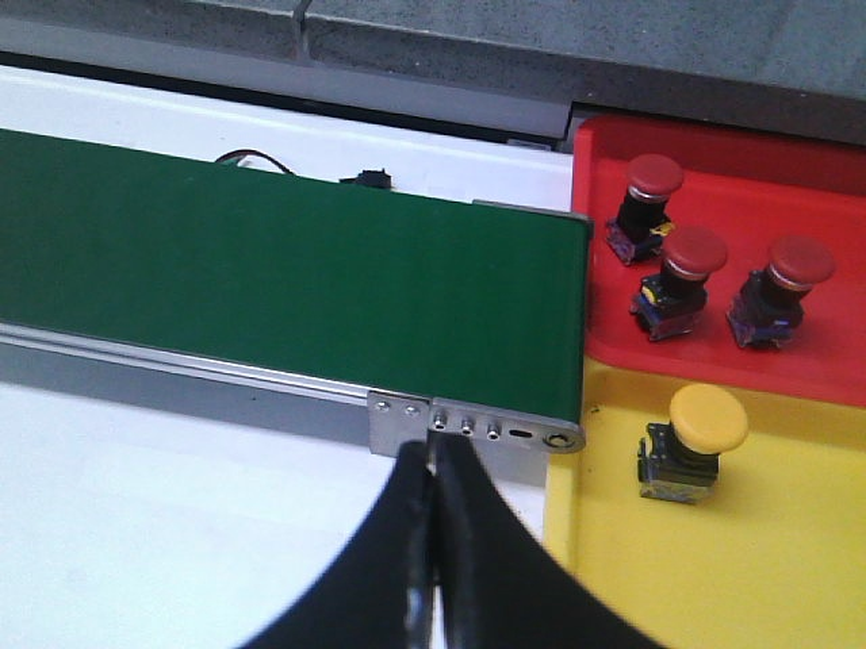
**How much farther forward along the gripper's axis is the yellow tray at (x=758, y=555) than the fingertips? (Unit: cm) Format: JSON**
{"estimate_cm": 20.1}

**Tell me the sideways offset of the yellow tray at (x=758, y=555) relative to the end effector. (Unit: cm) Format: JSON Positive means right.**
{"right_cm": 17.6}

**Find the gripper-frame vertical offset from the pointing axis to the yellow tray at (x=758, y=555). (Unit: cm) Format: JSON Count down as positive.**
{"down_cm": 18.4}

